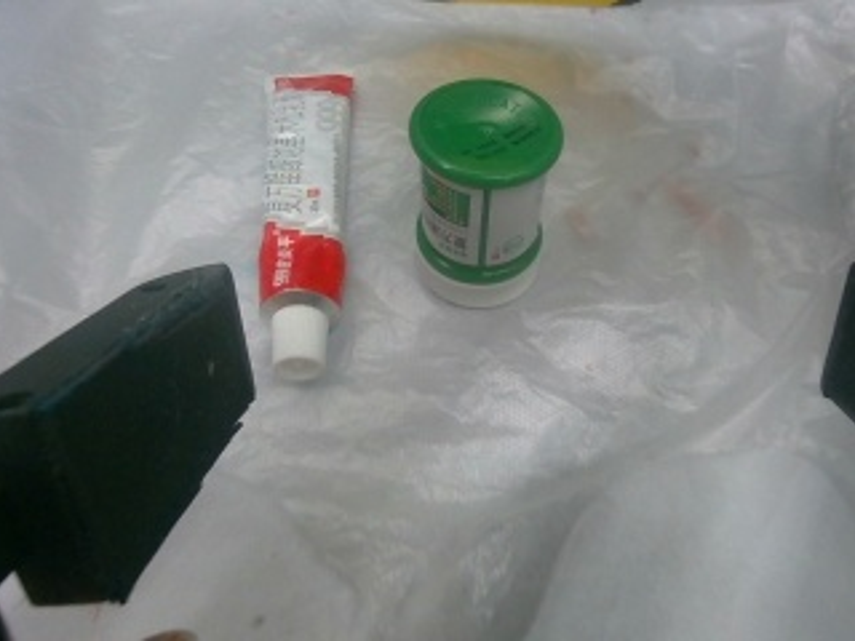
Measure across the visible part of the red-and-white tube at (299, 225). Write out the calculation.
True span ~ 2.2 cm
Endpoints: (266, 225), (344, 227)
Span in the image = sqrt((344 - 266)**2 + (227 - 225)**2) = 78 px
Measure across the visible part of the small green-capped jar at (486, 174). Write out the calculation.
True span ~ 6.4 cm
Endpoints: (486, 81), (486, 305)
Span in the image = 305 - 81 = 224 px
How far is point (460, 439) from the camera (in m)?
0.159
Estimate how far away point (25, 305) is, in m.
0.165
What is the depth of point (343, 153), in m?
0.198
